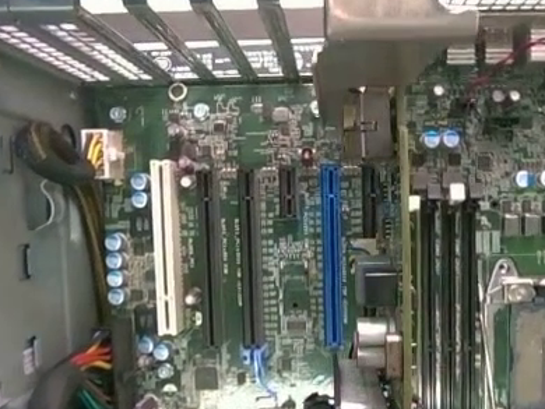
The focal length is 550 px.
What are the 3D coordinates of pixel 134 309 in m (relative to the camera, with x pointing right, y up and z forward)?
(-0.069, -0.054, 0.286)

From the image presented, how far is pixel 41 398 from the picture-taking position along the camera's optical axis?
0.741 ft

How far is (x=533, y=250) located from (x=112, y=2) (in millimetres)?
217

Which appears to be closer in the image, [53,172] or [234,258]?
[53,172]

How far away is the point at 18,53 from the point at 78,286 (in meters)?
0.110

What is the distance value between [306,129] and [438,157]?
67 millimetres

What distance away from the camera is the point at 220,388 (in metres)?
0.282

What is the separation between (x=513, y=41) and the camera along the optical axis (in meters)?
0.253

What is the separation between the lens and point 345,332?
10.79 inches

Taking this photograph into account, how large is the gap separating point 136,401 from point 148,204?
0.100 metres

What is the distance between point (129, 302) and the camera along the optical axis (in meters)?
0.287

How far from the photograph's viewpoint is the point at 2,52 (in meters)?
0.224

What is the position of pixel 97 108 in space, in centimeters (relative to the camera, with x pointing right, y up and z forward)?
(-8.7, 4.8, 29.2)

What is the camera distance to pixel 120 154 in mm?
278

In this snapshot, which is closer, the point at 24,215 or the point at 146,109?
the point at 24,215

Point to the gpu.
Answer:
(398, 325)

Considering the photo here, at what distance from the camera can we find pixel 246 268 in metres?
0.281
